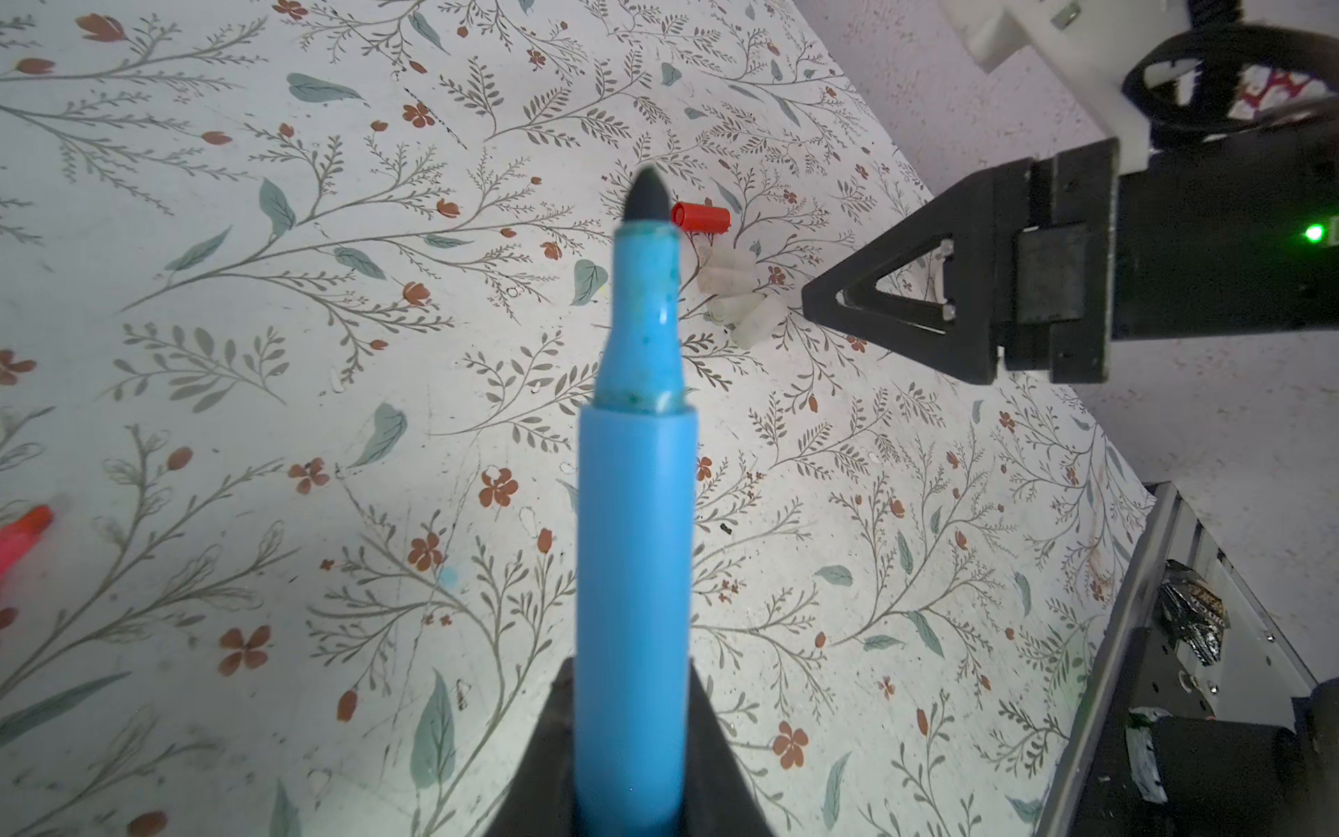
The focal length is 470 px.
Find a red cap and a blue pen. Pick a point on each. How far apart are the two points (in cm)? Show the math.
Red cap: pixel (694, 219), depth ≈ 30.4 cm
Blue pen: pixel (630, 681), depth ≈ 5.6 cm
Gap across the image ≈ 15.4 cm
Depth gap = 30.4 − 5.6 = 24.8 cm
Distance = √(gap across the image² + depth gap²) = √(15.4² + 24.8²) = 29.2 cm
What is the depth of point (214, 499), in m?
0.16
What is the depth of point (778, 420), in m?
0.28
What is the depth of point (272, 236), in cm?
20.2
